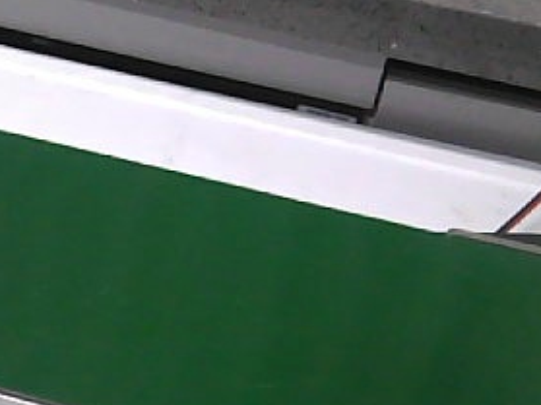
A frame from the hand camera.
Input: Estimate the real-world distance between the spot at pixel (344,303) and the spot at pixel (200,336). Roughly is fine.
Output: 63 mm
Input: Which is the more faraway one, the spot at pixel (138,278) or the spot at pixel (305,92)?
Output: the spot at pixel (305,92)
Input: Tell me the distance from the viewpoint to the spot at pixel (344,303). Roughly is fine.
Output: 389 mm
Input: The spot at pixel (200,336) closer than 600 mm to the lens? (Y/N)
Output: Y
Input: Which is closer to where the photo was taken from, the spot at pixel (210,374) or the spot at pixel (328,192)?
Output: the spot at pixel (210,374)
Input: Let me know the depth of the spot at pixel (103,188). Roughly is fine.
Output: 423 mm
